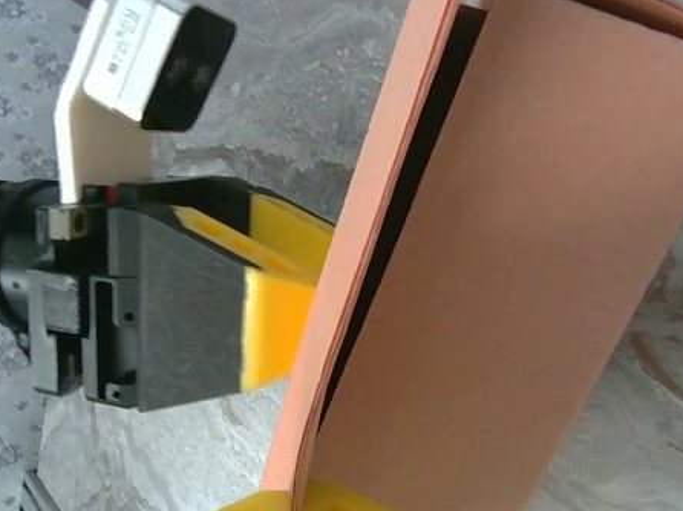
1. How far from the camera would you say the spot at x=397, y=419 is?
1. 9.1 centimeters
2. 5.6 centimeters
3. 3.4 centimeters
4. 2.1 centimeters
1
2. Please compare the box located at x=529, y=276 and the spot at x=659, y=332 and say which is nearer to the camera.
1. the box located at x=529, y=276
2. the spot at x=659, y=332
1
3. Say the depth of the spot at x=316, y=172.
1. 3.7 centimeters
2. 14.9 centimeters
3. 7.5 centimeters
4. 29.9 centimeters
4
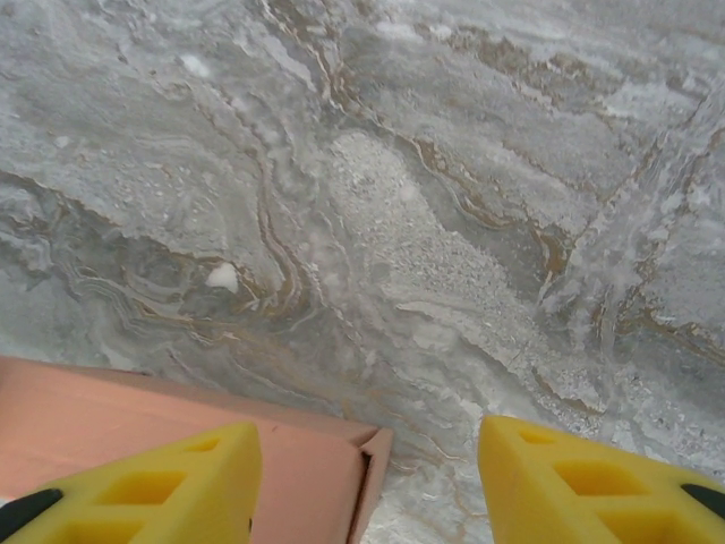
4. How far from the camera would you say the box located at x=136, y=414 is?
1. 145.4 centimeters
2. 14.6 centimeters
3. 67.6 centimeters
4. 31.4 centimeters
2
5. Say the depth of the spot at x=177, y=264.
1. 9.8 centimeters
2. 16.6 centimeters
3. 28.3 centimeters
3
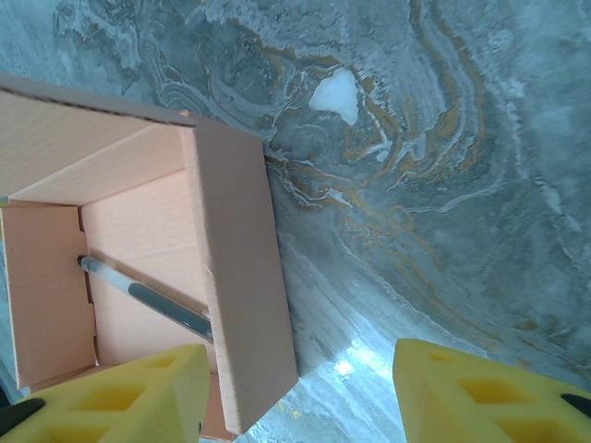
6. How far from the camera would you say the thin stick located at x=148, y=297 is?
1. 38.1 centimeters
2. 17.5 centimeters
2
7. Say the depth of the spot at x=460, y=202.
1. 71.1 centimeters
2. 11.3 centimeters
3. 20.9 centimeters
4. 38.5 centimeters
2
